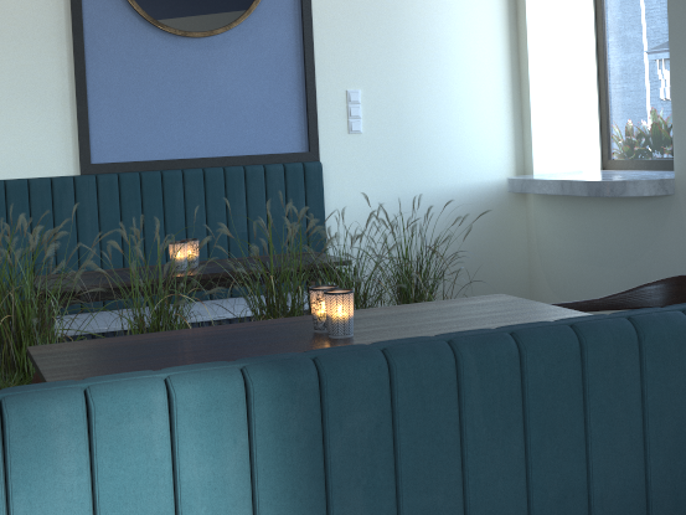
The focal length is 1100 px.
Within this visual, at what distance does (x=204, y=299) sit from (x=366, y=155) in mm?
1224

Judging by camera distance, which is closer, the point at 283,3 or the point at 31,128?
the point at 31,128

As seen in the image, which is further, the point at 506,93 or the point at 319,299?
the point at 506,93

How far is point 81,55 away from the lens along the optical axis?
218 inches

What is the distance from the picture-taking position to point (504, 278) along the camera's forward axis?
6558mm

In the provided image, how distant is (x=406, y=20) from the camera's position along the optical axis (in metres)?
6.20

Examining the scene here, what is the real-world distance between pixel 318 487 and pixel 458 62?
5000mm

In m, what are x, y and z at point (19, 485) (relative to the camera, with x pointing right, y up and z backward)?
(-0.42, -0.29, -1.46)

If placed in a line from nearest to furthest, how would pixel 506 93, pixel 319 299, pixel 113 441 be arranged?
1. pixel 113 441
2. pixel 319 299
3. pixel 506 93

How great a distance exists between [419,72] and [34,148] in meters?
2.19

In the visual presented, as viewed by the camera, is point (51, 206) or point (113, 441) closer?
point (113, 441)

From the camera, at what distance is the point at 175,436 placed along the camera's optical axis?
1531mm

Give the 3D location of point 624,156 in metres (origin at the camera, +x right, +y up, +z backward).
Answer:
(1.65, 0.59, -6.43)

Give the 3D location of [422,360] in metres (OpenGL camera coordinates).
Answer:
(0.12, -0.15, -1.66)

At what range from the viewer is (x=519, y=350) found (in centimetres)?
173

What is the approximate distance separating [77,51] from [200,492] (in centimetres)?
438

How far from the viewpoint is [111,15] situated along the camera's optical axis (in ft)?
18.4

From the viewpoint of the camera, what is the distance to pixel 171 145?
19.0 ft

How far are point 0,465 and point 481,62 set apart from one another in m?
5.29

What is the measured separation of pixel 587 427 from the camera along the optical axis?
177 centimetres

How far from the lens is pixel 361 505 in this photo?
163 cm

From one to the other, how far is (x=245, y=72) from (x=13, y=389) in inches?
178

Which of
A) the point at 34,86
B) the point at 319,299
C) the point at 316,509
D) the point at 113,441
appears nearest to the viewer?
the point at 113,441
